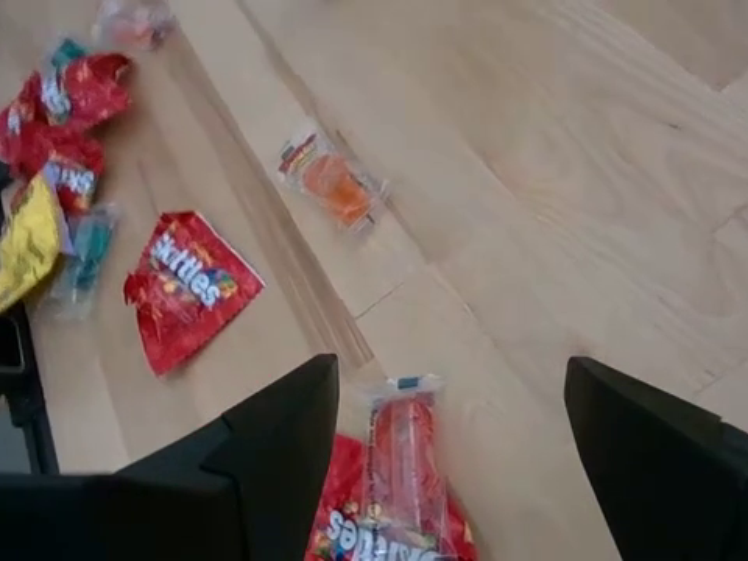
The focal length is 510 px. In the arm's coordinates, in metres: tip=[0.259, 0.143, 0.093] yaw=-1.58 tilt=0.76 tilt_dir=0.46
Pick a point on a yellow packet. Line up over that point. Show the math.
Yellow packet: pixel (33, 242)
Going straight down, the gripper lands at: (533, 401)
Gap right in the image ≈ -0.285 m
Gap up in the image ≈ 0.098 m
Image right, in the arm's axes = (cos(yaw), sin(yaw)) = (cos(-1.58), sin(-1.58)) = (-0.009, -1.000)
Image up, in the arm's axes = (-sin(yaw), cos(yaw)) = (1.000, -0.009)
Move = gap right × image right + gap up × image up = -0.285 × (-0.009, -1.000) + 0.098 × (1.000, -0.009) = (0.101, 0.284) m
Target = tip + move = (0.259, 0.143) + (0.101, 0.284) = (0.360, 0.427) m
Distance to move = √(0.101² + 0.284²) = 0.301 m
Lined up already (within 0.02 m)? 0.301 ≥ 0.02, so no
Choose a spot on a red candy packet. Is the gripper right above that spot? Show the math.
Red candy packet: pixel (192, 285)
Going straight down, the gripper lands at: (533, 401)
Gap right in the image ≈ -0.170 m
Gap up in the image ≈ 0.062 m
Image right, in the arm's axes = (cos(yaw), sin(yaw)) = (cos(-1.58), sin(-1.58)) = (-0.009, -1.000)
Image up, in the arm's axes = (-sin(yaw), cos(yaw)) = (1.000, -0.009)
Move = gap right × image right + gap up × image up = -0.170 × (-0.009, -1.000) + 0.062 × (1.000, -0.009) = (0.064, 0.169) m
Target = tip + move = (0.259, 0.143) + (0.064, 0.169) = (0.323, 0.312) m
Distance to move = √(0.064² + 0.169²) = 0.181 m
Lined up (within 0.02 m)? 0.181 ≥ 0.02, so no
